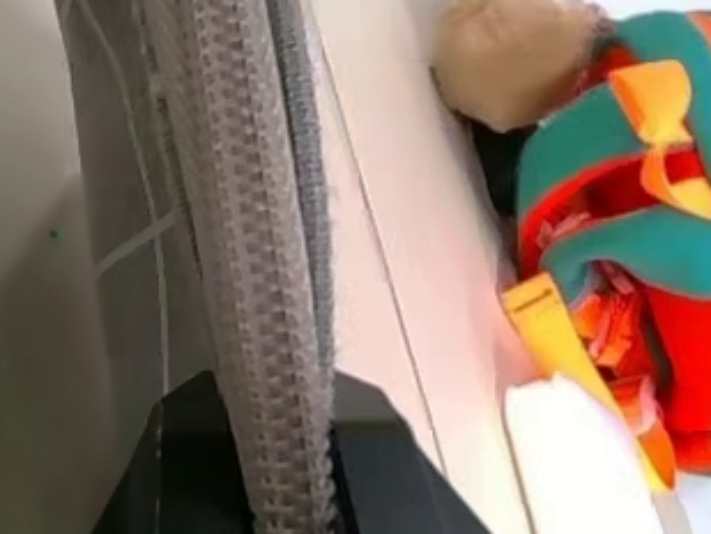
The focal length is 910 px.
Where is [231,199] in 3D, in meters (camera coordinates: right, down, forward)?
(-0.009, -0.005, 0.064)

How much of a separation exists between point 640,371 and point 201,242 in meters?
0.441

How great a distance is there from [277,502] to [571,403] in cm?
31.9

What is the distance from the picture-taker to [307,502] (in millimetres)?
64

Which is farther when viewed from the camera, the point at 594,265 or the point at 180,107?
the point at 594,265

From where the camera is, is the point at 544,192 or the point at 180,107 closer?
the point at 180,107

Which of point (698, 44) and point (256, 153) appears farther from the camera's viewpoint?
point (698, 44)

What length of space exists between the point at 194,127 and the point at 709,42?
1.333 feet

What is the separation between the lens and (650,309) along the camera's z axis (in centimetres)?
47.4

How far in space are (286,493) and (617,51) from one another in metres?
0.416

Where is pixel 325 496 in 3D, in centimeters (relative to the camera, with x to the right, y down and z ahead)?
(-0.2, 1.6, 6.5)

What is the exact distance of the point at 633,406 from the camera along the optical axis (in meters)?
0.466

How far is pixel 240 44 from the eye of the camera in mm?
66

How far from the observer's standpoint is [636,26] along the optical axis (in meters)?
0.448

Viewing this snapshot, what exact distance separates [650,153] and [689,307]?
8.7 cm

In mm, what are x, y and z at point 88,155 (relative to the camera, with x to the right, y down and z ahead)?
(-38, -16, 127)

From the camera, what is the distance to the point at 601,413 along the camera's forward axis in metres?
0.383

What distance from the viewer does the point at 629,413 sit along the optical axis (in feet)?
1.527

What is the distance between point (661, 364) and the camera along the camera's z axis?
1.588 ft

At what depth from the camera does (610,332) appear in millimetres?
455
